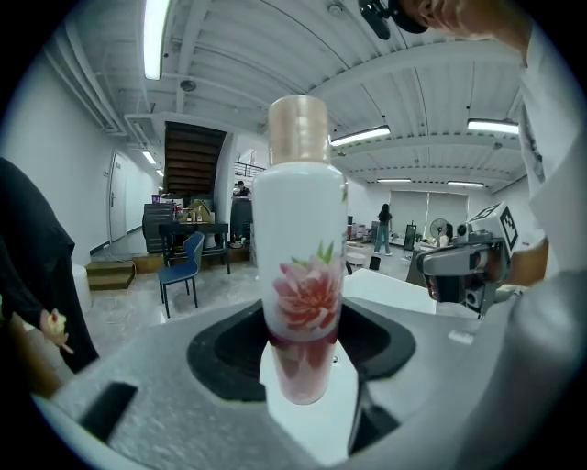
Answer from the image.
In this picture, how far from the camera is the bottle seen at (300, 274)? 4.8 centimetres
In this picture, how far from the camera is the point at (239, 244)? 274.5 centimetres
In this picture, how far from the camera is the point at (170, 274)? 110.2 centimetres
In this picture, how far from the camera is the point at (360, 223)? 577.0 centimetres
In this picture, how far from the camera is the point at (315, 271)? 4.8 centimetres
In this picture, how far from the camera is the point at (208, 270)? 218.6 centimetres
